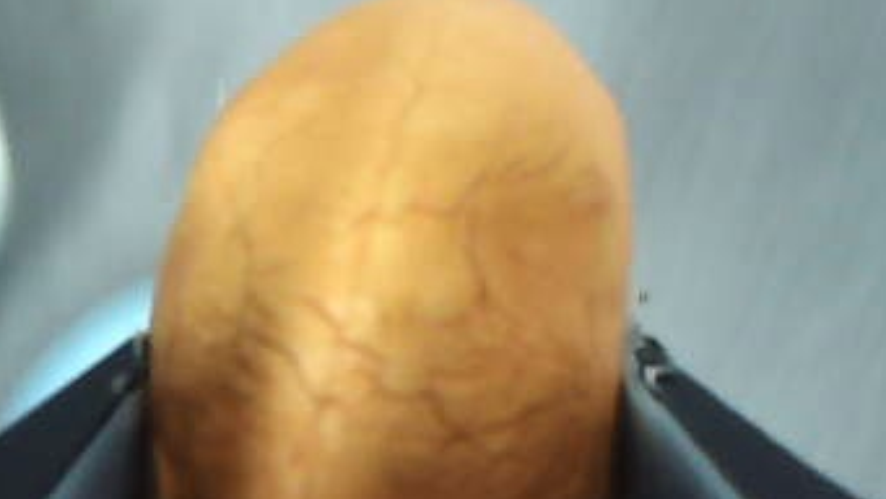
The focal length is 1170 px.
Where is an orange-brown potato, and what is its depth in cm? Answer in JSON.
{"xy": [393, 302], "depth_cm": 9.5}
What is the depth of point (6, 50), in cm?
45.7
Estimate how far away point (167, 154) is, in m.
0.45
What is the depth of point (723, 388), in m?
0.45
